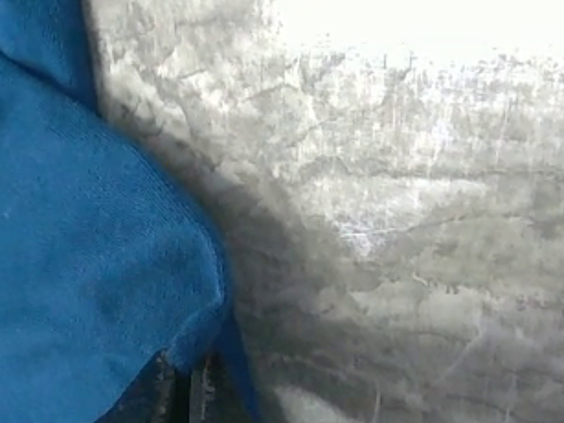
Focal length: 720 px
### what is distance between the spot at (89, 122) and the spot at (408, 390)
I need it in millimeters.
88 millimeters

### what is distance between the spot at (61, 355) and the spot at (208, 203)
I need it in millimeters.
64 millimeters

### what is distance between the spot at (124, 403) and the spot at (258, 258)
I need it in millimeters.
49 millimeters

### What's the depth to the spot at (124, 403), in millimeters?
106 millimeters

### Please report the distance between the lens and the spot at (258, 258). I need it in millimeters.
147 millimeters

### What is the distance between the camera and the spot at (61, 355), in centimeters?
18.2 centimeters

